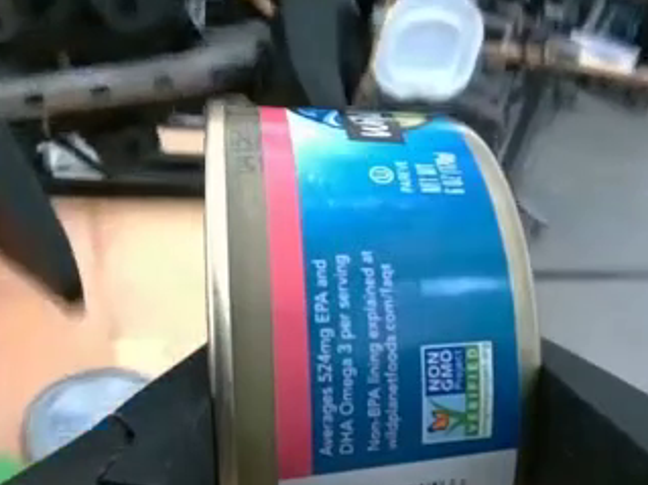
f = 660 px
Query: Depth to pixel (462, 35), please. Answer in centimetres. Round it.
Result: 227 cm
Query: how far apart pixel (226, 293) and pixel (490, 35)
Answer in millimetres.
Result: 2644 mm
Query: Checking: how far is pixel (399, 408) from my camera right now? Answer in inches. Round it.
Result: 3 in
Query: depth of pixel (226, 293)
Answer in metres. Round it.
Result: 0.09 m
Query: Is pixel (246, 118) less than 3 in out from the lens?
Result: No
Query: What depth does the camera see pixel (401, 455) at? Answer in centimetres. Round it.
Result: 9 cm
